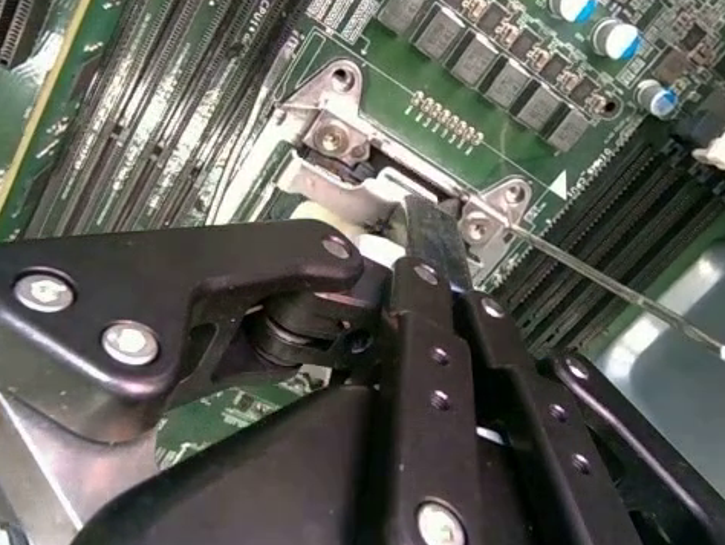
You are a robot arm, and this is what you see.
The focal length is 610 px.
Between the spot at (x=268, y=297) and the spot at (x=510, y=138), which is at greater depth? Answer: The spot at (x=510, y=138).
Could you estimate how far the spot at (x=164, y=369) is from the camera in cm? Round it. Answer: Roughly 7 cm.
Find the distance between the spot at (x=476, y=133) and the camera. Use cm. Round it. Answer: Roughly 16 cm.
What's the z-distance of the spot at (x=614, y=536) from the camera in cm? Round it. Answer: Roughly 7 cm.
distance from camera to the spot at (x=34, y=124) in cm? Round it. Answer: Roughly 12 cm.
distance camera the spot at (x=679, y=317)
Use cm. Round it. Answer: Roughly 18 cm.
